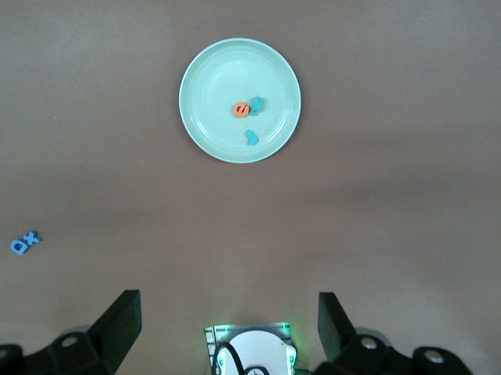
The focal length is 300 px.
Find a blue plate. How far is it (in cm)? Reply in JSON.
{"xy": [236, 70], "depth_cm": 49.6}
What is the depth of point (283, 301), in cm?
67.1
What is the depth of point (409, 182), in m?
0.573
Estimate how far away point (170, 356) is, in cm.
72.6
